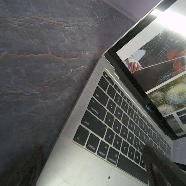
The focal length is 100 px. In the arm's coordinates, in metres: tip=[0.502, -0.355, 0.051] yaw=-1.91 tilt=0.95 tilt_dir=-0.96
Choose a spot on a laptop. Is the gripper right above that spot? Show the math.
Laptop: at (77, 165)
Spot straight below the gripper: (76, 146)
Error right in the picture ≈ 0.002 m
Error up in the picture ≈ -0.018 m
Picture right, in the arm's axes = (cos(yaw), sin(yaw)) = (cos(-1.91), sin(-1.91)) = (-0.333, -0.943)
Picture up, in the arm's axes = (-sin(yaw), cos(yaw)) = (0.943, -0.333)
Move = error right × picture right + error up × picture up = 0.002 × (-0.333, -0.943) + (-0.018) × (0.943, -0.333) = (-0.018, 0.004) m
Target = tip + move = (0.502, -0.355) + (-0.018, 0.004) = (0.484, -0.351) m
Length of the move = √((-0.018)² + 0.004²) = 0.018 m
Lined up (within 0.02 m)? 0.018 < 0.02, so yes
